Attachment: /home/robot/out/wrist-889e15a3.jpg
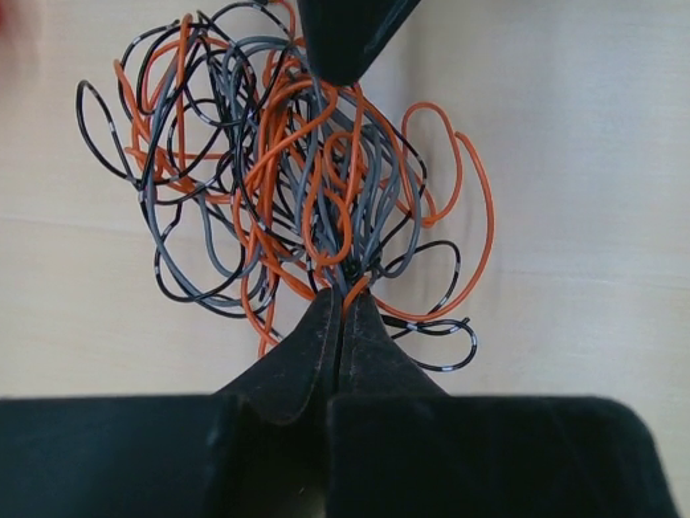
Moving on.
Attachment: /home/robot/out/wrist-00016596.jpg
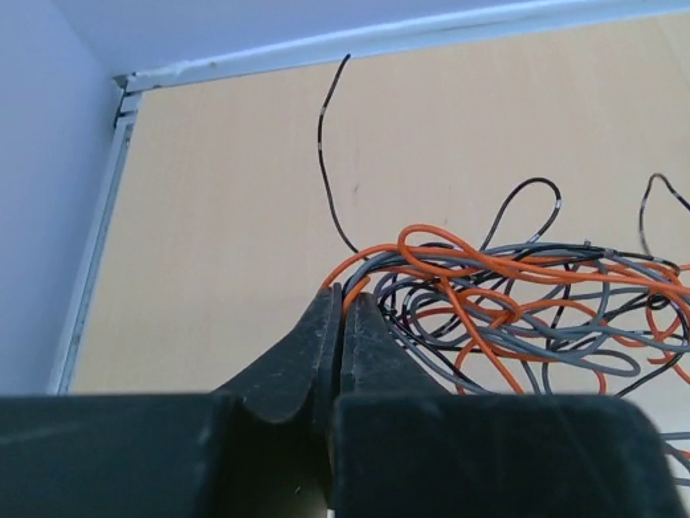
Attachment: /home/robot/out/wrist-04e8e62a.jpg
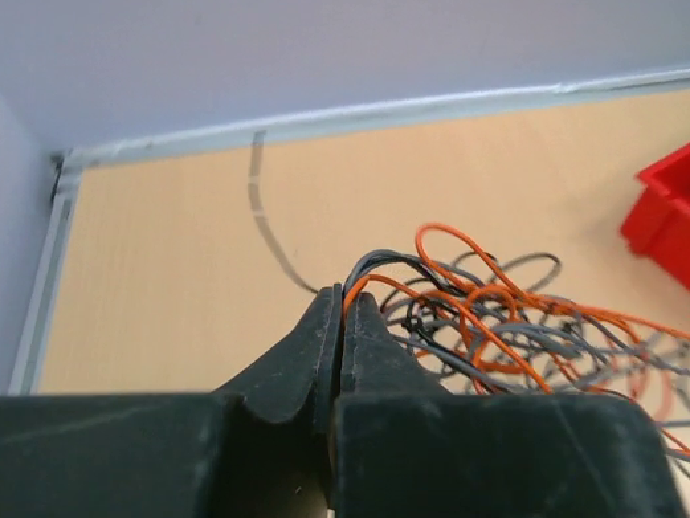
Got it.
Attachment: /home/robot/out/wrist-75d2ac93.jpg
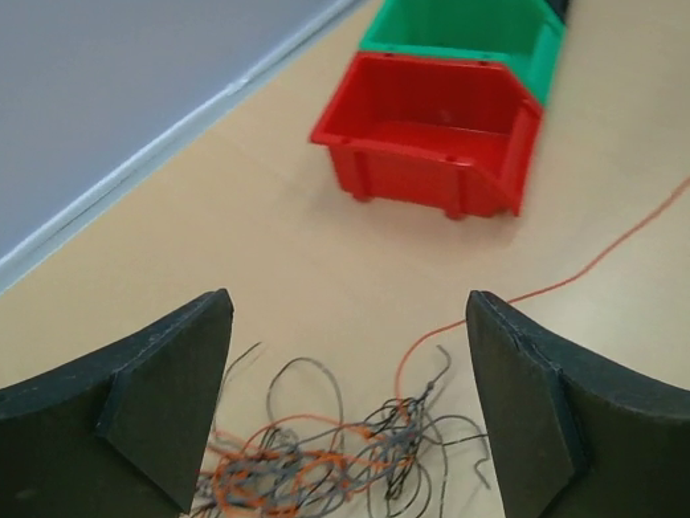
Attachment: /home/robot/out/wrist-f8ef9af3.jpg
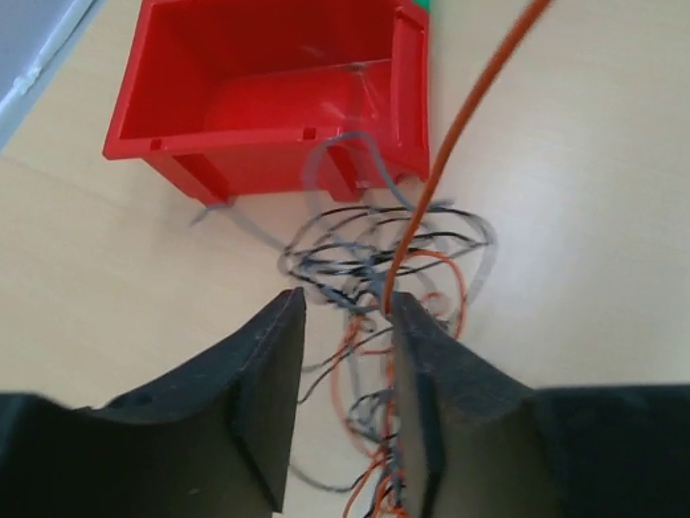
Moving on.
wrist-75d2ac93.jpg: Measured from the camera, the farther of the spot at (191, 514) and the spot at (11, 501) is the spot at (191, 514).
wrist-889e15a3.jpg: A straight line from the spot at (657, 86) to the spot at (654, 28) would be 0.023m long.
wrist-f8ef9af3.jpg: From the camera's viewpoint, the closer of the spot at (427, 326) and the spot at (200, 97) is the spot at (427, 326).
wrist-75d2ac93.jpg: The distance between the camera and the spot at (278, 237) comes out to 0.485m.
